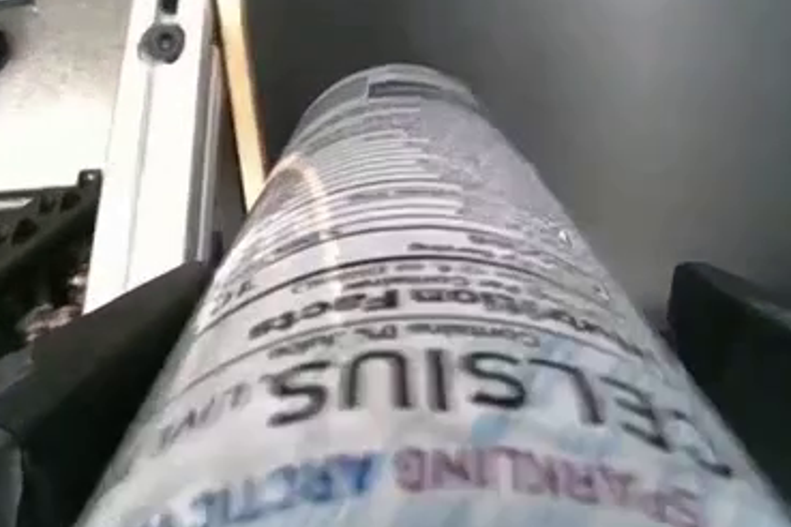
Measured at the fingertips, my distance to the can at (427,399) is 6.2cm.
